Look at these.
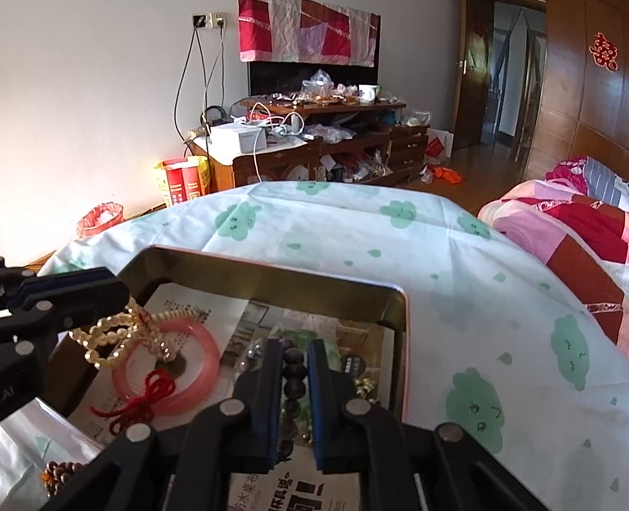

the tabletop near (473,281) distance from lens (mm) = 258
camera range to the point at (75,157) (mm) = 1021
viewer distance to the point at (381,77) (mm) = 1837
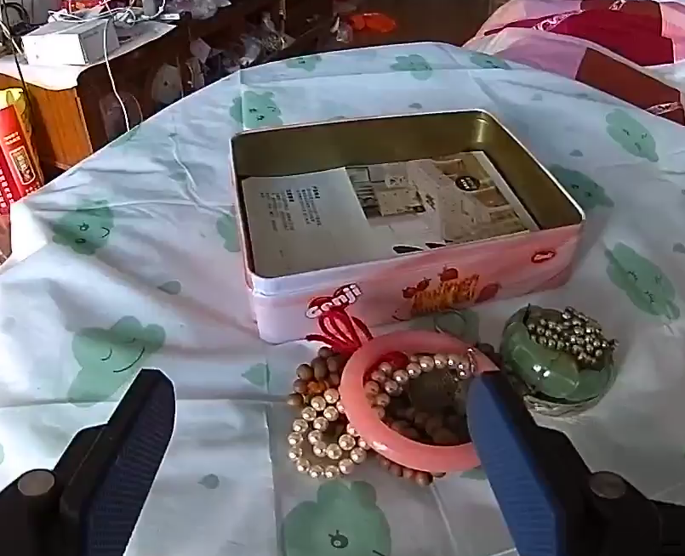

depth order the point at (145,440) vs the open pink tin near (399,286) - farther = open pink tin near (399,286)
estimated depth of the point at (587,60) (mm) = 661
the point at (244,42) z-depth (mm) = 1727
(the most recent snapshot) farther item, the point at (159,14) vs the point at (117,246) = point at (159,14)
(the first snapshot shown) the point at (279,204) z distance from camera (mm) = 348
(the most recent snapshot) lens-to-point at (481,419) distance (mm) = 110
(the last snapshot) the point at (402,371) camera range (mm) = 232
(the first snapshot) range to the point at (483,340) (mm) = 206
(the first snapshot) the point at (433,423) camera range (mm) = 156
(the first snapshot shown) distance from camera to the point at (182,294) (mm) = 233
